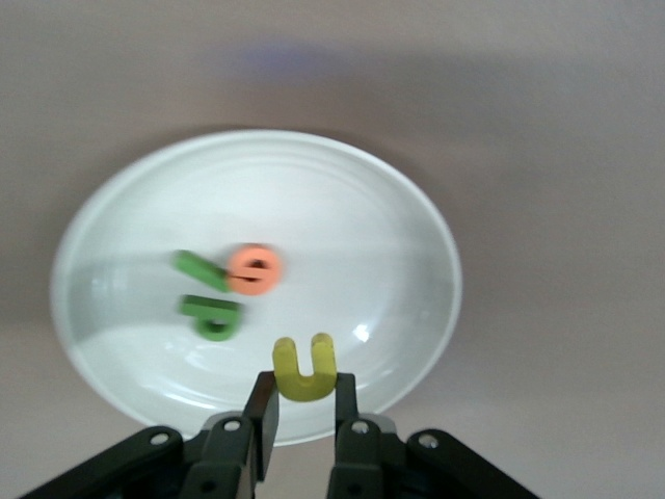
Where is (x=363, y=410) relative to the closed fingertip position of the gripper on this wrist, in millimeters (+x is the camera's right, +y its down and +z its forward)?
(29, 42, 94)

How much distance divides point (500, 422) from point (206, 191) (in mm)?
285

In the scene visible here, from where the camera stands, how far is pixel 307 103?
179 millimetres

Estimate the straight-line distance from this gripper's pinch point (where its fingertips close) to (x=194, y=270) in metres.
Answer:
0.087

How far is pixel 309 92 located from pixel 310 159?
0.030 metres

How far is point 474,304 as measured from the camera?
0.252 m

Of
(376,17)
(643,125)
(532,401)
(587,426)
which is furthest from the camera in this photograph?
(587,426)

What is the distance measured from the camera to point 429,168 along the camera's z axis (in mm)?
203

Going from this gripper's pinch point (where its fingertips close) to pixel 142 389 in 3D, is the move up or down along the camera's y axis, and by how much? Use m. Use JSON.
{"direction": "down", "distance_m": 0.020}

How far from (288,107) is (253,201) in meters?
0.046

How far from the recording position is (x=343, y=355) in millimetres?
252

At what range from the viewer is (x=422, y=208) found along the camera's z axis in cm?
18.7

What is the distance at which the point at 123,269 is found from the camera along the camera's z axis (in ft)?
0.651

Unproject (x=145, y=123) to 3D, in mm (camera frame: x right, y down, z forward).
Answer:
(-82, -56, 173)

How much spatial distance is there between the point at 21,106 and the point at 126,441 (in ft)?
0.469

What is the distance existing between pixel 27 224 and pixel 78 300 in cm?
4.3

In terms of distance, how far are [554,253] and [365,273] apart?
0.118 metres

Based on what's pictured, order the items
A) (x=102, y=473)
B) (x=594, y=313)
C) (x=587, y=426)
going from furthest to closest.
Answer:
(x=587, y=426) > (x=594, y=313) > (x=102, y=473)

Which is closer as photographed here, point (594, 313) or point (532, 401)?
point (594, 313)

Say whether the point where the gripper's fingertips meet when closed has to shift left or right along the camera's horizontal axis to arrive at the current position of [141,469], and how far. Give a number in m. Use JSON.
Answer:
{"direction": "left", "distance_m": 0.037}

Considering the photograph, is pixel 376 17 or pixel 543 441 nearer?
pixel 376 17

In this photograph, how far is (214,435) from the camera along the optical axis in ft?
0.374

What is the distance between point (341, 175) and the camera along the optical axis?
0.185 meters

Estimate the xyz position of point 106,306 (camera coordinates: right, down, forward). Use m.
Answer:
(-0.117, 0.028, 0.204)

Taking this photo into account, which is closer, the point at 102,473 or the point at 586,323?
the point at 102,473

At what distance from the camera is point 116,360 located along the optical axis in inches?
8.58

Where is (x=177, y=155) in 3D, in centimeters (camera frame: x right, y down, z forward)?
(-6.5, -3.9, 16.4)
